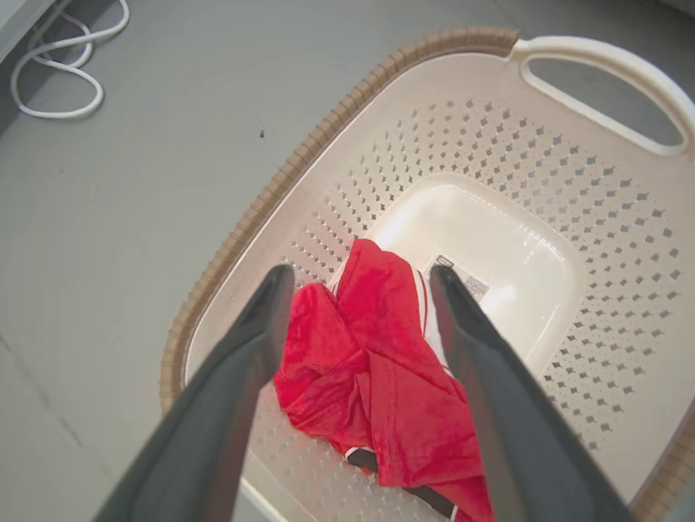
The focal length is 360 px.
what is distance of the white handle near x=620, y=66 to the camera
I'd estimate 0.158 meters.
what is distance of the red garment near x=381, y=362 to the camera
I'd estimate 0.251 meters.
what is distance of the basket near x=316, y=138 to the camera
I'd estimate 0.200 meters.
what is distance of point x=48, y=257 to the camera
I'd estimate 0.413 meters.
what is distance of point x=371, y=317 to the camera
I'd estimate 0.274 meters.
what is distance of point x=679, y=175 to the camera
I'd estimate 0.174 meters.
what is distance of point x=421, y=398 to the camera
Around 0.246 meters.
